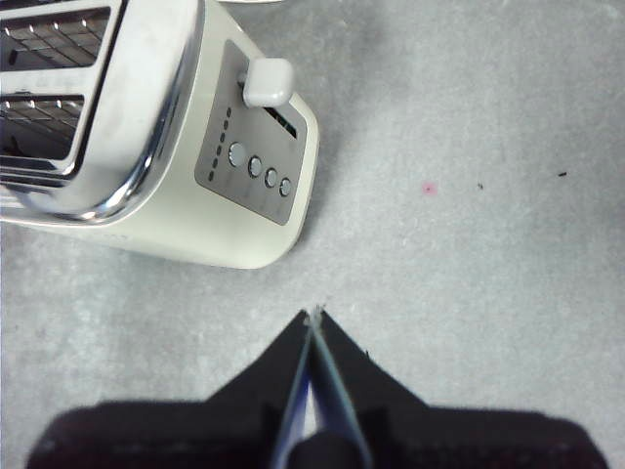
Query: Is the left half of the image free of the toaster @ (157, 139)?
1) yes
2) no
Result: 2) no
Query: Viewed in portrait after a clockwise quarter-turn, does the toaster @ (157, 139) lie toward the bottom or top?
1) top
2) bottom
Result: 1) top
